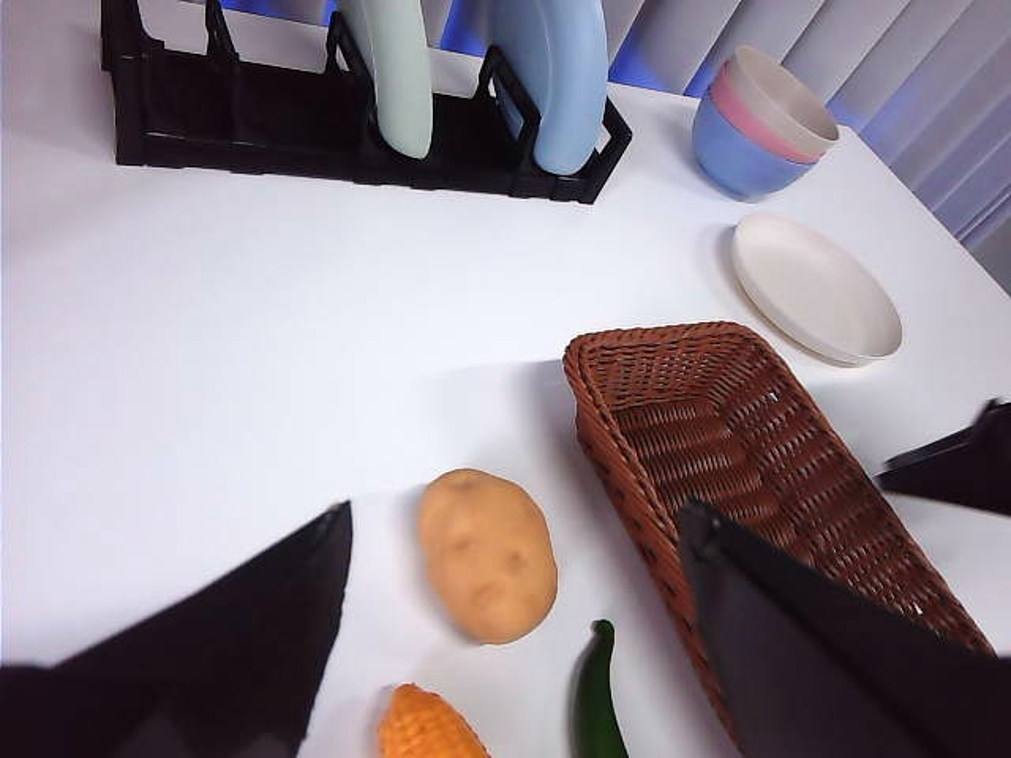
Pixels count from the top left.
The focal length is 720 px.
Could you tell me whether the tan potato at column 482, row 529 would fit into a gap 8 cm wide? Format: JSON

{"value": true}

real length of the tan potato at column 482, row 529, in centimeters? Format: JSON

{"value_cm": 8.7}

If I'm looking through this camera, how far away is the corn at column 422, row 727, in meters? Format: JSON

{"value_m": 0.297}

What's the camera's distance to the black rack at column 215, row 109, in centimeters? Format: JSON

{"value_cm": 52.1}

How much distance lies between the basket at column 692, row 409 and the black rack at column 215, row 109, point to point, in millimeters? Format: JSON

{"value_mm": 412}

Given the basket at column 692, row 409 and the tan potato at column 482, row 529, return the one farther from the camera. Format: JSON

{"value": "basket"}

